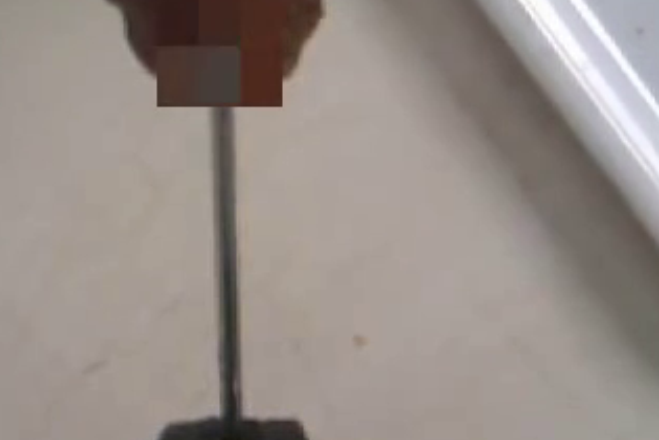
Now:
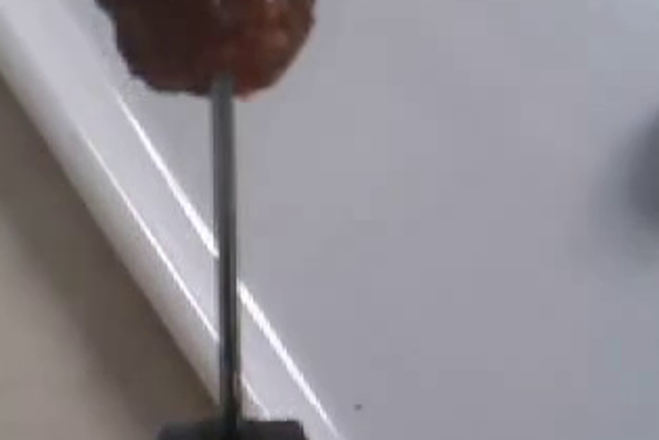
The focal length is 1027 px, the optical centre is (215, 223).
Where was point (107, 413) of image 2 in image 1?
[391, 47]
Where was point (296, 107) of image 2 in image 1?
out of view
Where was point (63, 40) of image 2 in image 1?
out of view
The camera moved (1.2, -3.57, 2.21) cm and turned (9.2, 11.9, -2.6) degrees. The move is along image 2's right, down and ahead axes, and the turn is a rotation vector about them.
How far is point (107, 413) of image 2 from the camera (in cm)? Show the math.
Same point in image 1: (391, 47)
Lens distortion: small
Without the rotation = (391, 47) rotated by (-9.2, -11.9, 2.6) degrees = (179, 219)
Shift in y = 219 − 413 = -194 px
Pixels from centre = 219 − 223 = -4 px
Depth = (focal length × move down − pixels from centre × move ahead) ÷ shift = (1027 × (-3.57) − (-4) × 2.21) ÷ (-194) = (-3666.39 − (-8.84)) ÷ (-194) = -3657.55 ÷ (-194) = 18.9 cm
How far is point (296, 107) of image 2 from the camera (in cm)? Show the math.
Same point in image 1: out of view, so can't triangulate
Estimated depth ≈ 20.5 cm
